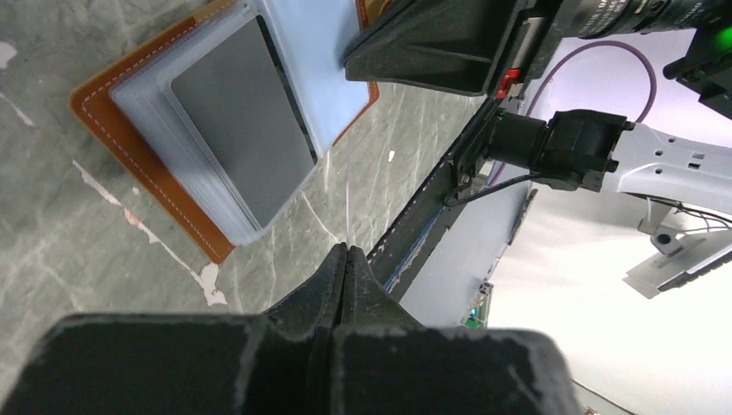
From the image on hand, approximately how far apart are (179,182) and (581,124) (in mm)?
406

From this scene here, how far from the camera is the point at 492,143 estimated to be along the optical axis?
466 millimetres

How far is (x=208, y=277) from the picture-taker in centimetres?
20.2

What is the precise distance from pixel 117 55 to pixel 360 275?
0.387 ft

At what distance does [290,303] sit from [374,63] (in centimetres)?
16.3

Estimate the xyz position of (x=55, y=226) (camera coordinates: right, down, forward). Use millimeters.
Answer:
(-114, 6, 136)

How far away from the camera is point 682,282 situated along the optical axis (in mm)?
629

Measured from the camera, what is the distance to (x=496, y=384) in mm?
31

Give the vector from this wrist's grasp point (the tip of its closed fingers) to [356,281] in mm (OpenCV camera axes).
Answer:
(4, 2, -46)

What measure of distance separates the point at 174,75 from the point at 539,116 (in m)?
0.693

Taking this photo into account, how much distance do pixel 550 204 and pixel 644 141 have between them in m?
0.784

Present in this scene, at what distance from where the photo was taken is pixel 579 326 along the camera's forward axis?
133.1 cm

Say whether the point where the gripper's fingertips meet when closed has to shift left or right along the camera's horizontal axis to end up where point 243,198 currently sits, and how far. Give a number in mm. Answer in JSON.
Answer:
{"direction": "left", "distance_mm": 51}

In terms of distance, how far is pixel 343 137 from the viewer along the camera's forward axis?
256mm

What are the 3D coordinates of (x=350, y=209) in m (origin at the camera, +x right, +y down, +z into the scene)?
(-0.012, 0.000, 0.293)

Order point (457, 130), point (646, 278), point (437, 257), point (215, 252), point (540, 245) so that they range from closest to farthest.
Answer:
point (215, 252), point (457, 130), point (437, 257), point (646, 278), point (540, 245)

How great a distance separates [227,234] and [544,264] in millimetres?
1282

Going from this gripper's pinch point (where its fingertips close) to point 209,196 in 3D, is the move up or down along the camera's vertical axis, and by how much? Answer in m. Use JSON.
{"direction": "up", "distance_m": 0.023}

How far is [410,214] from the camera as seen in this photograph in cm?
39.0

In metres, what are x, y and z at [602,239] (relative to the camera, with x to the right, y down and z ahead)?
(0.692, 0.085, 1.075)

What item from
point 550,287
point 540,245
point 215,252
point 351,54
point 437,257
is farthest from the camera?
point 550,287

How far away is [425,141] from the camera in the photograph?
14.15 inches

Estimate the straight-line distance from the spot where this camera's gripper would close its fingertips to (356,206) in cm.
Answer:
15.2

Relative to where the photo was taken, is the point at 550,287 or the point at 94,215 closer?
the point at 94,215

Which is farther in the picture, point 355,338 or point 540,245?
point 540,245

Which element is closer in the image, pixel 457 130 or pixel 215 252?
pixel 215 252

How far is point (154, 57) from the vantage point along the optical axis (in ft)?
0.447
